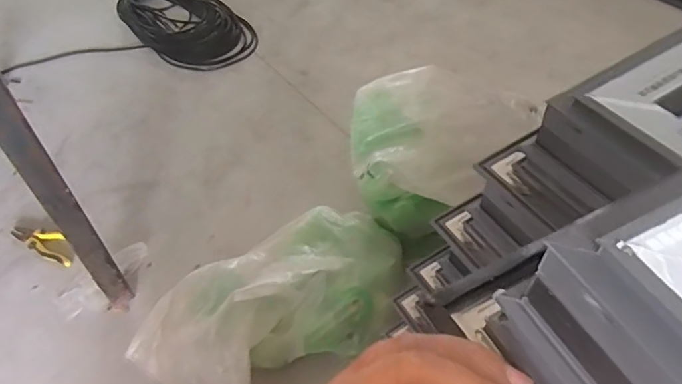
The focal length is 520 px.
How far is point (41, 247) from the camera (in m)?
1.191
